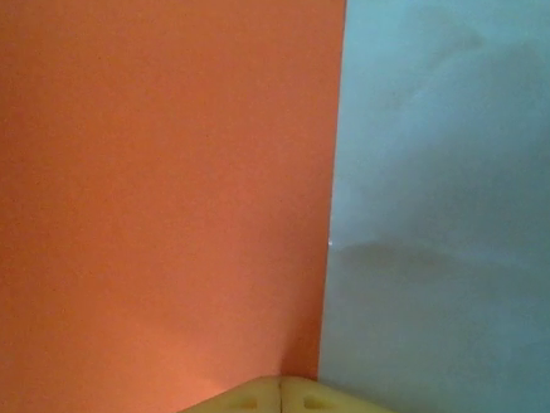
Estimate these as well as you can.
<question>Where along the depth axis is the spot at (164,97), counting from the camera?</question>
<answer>The depth is 85 mm.</answer>
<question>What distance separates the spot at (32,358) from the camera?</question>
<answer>Roughly 113 mm.</answer>
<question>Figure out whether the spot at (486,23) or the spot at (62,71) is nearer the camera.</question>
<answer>Should be the spot at (486,23).</answer>
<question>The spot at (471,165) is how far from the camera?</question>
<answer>Looks like 66 mm.</answer>
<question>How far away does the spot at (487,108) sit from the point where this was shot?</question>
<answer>Roughly 63 mm.</answer>
